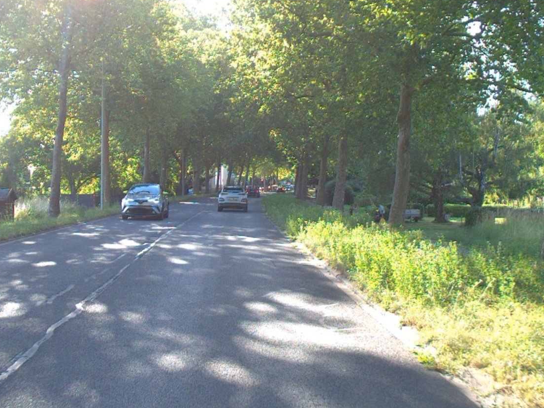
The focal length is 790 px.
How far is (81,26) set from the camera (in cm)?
3223

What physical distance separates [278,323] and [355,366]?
7.19ft

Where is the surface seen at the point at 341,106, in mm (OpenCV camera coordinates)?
(2954, -3957, 33771)

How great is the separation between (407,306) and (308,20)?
62.6ft

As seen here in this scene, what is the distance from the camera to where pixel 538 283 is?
11.3 meters

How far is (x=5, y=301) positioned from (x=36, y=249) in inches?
322

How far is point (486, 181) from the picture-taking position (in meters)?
54.2

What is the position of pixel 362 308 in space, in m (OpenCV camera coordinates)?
(1.17, 1.30, 10.48)

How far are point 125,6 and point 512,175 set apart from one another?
28569 mm

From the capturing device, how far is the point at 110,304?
1008 centimetres

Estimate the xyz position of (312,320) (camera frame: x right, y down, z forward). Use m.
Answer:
(0.48, 1.31, 9.45)

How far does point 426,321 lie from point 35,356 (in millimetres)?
4187

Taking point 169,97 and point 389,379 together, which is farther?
point 169,97

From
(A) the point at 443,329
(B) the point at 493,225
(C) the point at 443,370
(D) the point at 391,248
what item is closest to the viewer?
(C) the point at 443,370

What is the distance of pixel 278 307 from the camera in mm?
10329

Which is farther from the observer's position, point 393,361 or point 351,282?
point 351,282

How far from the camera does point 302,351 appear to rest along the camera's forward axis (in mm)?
7490

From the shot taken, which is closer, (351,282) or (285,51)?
(351,282)

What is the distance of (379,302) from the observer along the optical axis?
10.5 m

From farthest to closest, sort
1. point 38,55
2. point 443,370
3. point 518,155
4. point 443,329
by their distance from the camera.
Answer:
point 518,155 → point 38,55 → point 443,329 → point 443,370

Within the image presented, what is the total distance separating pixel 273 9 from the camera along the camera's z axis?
88.1 feet

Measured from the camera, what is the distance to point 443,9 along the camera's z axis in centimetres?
1949

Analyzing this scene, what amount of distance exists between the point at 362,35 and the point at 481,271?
11.8 m
